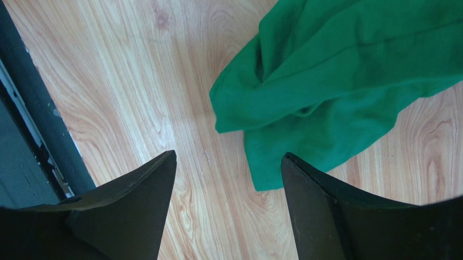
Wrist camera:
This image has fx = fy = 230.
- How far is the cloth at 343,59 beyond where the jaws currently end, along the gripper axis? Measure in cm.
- 5.7 centimeters
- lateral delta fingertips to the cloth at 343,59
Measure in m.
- right: 0.079 meters
